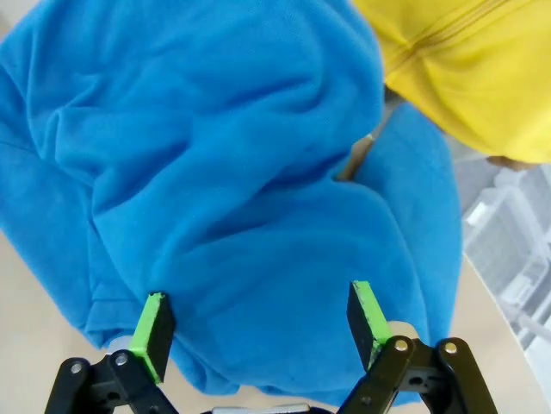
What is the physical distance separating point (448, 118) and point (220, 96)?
0.23 meters

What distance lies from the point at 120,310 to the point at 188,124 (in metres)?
0.11

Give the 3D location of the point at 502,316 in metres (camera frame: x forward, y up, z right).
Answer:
(0.204, -0.084, 0.190)

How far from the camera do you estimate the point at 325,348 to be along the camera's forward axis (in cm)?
14.5

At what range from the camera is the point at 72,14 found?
0.11 m

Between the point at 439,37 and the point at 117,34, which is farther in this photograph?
the point at 439,37

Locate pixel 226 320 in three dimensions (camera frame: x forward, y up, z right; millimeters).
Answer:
(136, -47, -22)

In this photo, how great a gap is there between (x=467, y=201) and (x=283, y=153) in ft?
4.16

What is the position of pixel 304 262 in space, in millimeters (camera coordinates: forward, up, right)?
(144, -22, 13)

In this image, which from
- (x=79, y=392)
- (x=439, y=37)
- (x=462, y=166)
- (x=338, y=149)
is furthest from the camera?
(x=462, y=166)

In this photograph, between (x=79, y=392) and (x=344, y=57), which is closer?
(x=79, y=392)

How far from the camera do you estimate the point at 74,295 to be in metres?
0.15

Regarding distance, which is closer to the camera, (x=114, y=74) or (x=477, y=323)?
(x=114, y=74)

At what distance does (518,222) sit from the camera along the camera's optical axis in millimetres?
1086

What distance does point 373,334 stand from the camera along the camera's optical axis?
10.0cm

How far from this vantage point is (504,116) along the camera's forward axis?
0.620 feet

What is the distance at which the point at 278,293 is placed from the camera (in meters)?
0.14

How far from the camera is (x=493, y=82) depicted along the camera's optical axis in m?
0.17

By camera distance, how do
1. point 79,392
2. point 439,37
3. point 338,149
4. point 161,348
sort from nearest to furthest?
point 79,392, point 161,348, point 338,149, point 439,37

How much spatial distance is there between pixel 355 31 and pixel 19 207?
0.678ft

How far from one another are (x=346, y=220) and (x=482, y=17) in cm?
16.2

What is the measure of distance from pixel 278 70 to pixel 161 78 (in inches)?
2.14

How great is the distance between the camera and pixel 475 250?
111.6cm
